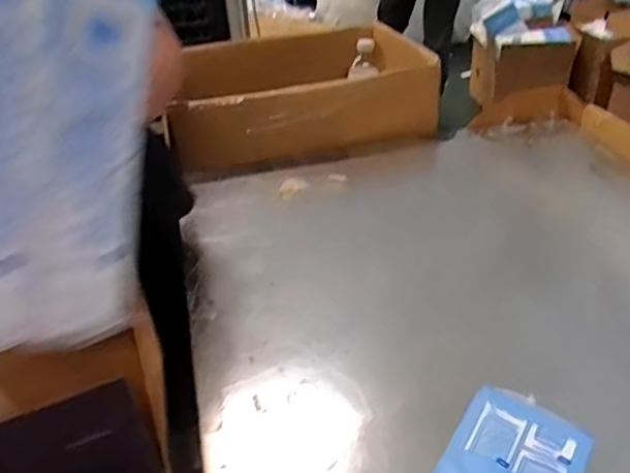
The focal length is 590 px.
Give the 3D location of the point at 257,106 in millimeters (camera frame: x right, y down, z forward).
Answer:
(-96, -218, 991)

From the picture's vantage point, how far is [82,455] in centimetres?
48.2

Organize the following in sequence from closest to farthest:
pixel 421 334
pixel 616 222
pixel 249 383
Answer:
pixel 249 383 < pixel 421 334 < pixel 616 222

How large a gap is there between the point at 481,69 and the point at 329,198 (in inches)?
71.27

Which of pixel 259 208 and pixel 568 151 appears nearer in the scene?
pixel 259 208

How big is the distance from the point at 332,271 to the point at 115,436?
1.203ft

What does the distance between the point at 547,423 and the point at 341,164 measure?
656mm

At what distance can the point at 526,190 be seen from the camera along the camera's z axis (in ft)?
3.055

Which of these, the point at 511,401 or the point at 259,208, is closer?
the point at 511,401

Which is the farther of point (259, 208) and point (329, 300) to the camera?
point (259, 208)

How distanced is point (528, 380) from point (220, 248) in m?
0.434

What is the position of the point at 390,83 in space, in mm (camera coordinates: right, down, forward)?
(133, -269, 1033)

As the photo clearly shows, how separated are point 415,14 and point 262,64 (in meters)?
1.303

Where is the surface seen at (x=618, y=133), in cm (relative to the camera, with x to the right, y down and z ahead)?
(50.9, -17.2, 98.9)

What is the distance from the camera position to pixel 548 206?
2.933 ft

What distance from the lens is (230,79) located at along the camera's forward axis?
116.8 cm

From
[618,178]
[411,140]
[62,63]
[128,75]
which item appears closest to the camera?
[62,63]

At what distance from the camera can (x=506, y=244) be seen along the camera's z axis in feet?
2.733

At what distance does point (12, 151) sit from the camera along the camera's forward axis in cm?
37.8

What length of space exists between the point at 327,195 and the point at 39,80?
590 millimetres

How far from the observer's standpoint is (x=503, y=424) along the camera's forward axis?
41.7 cm

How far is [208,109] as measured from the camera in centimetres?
96.6

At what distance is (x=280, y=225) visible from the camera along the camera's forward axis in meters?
0.868
